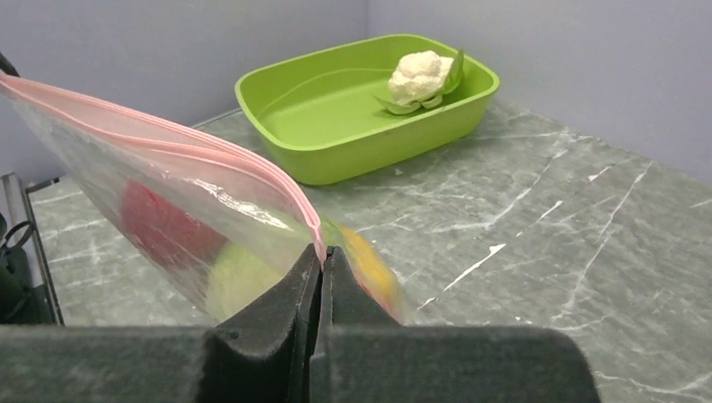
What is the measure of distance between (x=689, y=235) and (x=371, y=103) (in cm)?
48.1

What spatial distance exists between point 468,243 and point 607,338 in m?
0.162

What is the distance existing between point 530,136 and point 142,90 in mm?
626

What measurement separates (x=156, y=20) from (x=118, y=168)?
23.23 inches

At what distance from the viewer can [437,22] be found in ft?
2.616

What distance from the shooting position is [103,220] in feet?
1.857

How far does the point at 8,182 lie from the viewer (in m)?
0.639

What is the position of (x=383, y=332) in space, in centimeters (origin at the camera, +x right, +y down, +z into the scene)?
(0.2, 1.0, 3.4)

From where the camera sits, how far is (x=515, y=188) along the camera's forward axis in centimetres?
57.0

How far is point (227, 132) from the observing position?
2.360 feet

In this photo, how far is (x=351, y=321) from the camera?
8.2 cm

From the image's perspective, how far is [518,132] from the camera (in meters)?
0.669

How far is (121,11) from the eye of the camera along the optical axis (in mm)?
642

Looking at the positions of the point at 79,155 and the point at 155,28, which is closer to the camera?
the point at 79,155

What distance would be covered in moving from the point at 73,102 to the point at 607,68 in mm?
633

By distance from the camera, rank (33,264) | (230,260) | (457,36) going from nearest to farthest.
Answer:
1. (230,260)
2. (33,264)
3. (457,36)

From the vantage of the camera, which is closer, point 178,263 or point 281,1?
point 178,263

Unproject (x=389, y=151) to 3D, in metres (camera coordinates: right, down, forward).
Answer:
(0.044, -0.066, 0.585)

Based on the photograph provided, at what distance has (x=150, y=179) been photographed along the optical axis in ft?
0.618

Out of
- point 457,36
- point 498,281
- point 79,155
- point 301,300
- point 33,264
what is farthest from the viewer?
point 457,36

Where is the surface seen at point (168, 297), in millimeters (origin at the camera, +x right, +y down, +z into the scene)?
(-202, 104, 464)

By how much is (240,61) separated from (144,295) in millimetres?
491

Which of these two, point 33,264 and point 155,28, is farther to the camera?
point 155,28
